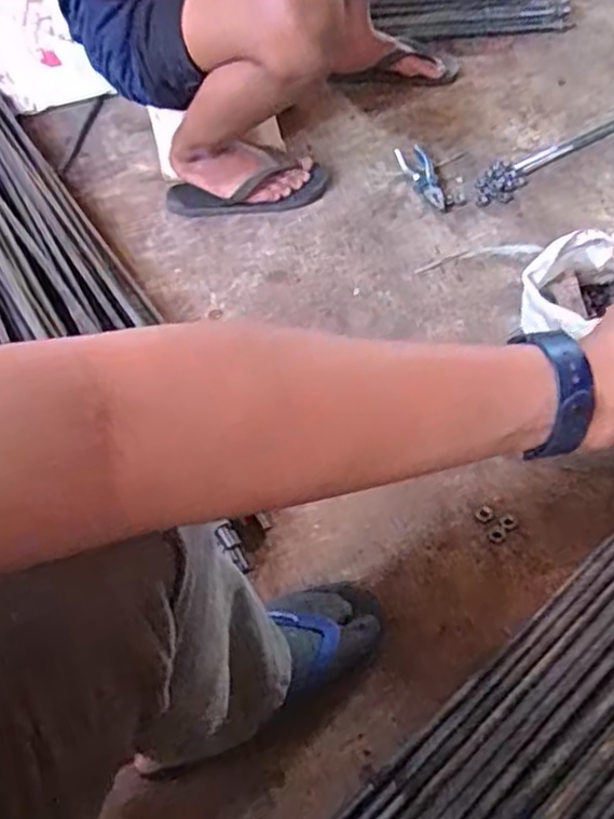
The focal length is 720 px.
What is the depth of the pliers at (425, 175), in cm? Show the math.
Edge pixels: (412, 148), (447, 210)
Actual size across the line of sight ≈ 12.0 cm
Size in pixels = √((447 − 412)² + (210 − 148)²) = 71 px
Depth = focal length × actual size ÷ size in pixels = 720 × 12.0 ÷ 71 = 121.7 cm
